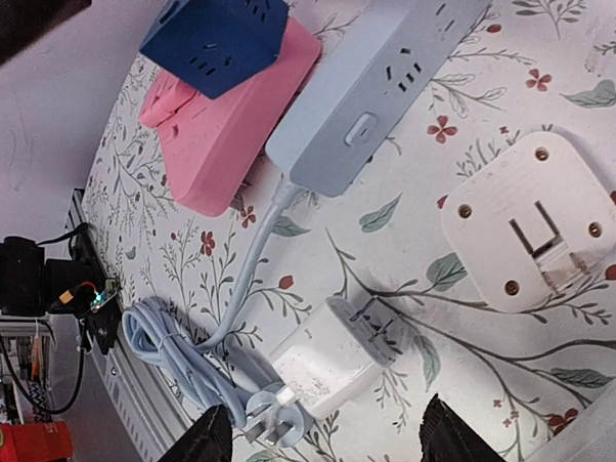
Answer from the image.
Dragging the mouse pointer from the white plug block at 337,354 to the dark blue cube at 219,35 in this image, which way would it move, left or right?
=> Left
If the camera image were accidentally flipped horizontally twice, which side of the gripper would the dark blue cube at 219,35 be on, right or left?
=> Left
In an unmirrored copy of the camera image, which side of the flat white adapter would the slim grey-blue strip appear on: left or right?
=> Left
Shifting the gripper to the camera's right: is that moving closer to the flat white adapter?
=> Yes
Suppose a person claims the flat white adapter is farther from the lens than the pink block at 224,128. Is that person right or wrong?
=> Wrong
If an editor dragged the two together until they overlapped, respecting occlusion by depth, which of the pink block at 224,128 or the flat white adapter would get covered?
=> The pink block
